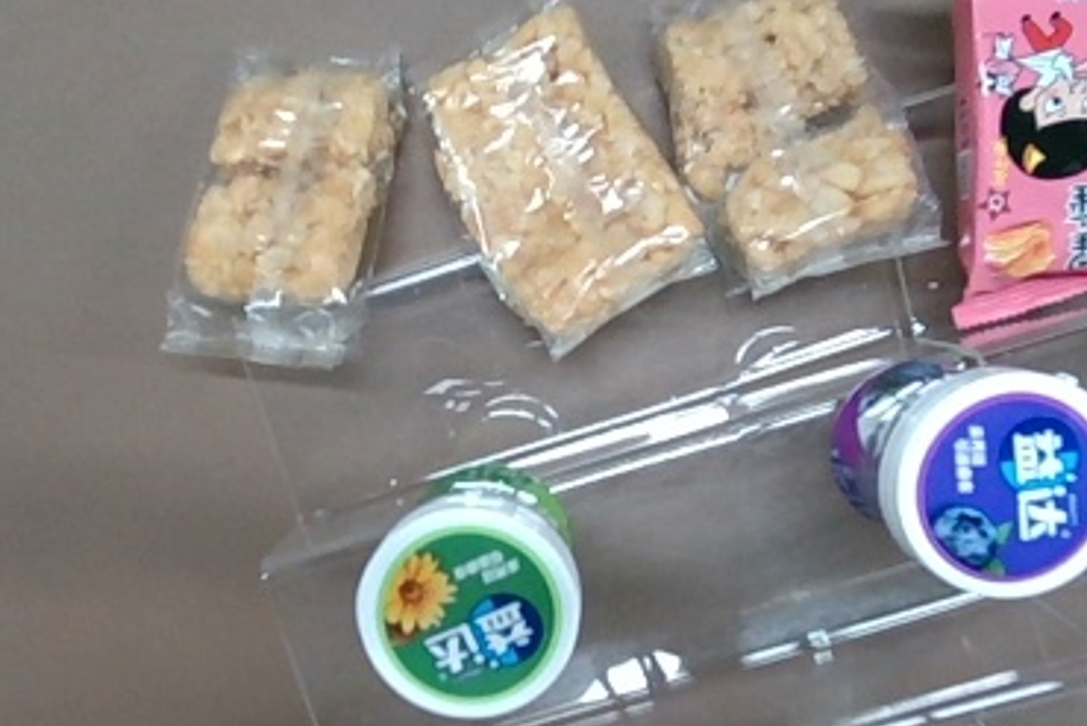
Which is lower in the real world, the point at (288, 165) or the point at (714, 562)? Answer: point at (714, 562)
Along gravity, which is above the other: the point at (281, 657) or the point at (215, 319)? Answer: point at (215, 319)
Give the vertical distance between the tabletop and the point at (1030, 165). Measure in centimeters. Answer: 6.8
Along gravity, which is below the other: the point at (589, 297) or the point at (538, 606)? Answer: point at (589, 297)
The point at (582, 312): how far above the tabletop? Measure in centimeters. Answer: 5.2
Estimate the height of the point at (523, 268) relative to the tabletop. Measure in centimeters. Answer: 4.2
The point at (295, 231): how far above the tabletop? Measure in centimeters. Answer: 4.6
